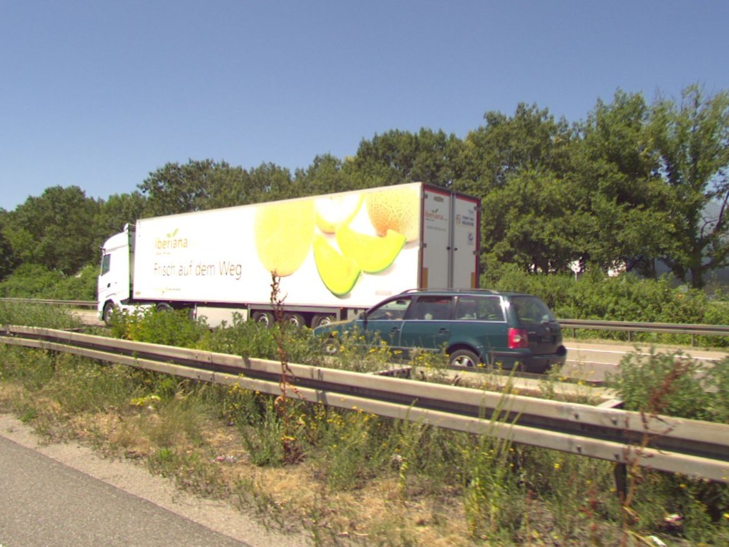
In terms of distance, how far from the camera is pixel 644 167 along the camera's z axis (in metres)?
39.2

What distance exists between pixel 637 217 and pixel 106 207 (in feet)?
213

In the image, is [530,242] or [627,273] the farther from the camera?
[627,273]

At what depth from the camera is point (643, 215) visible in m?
32.5

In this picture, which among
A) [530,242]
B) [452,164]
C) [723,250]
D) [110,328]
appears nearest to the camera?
[110,328]

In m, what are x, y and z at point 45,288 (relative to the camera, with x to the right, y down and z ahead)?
(-31.36, 1.46, 60.90)

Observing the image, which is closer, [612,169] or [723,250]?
[723,250]

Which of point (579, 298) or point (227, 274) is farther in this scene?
point (227, 274)

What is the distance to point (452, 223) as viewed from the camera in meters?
13.9

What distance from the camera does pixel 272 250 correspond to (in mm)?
17944

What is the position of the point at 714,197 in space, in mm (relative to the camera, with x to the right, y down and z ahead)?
(20455, -4312, 36352)

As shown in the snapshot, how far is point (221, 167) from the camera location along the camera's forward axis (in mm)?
69383

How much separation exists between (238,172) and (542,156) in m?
33.9

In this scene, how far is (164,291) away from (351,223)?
359 inches

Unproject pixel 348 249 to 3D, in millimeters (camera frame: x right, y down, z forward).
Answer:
(-421, -596, 15935)

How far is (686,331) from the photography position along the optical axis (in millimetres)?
7191

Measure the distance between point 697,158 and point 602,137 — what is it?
515cm

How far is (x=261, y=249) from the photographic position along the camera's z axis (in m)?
18.3

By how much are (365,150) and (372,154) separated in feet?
4.00

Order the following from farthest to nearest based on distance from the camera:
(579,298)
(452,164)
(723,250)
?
(452,164) > (723,250) > (579,298)

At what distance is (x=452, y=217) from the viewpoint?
45.5 feet

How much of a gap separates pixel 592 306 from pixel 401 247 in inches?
243

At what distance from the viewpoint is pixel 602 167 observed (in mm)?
35667
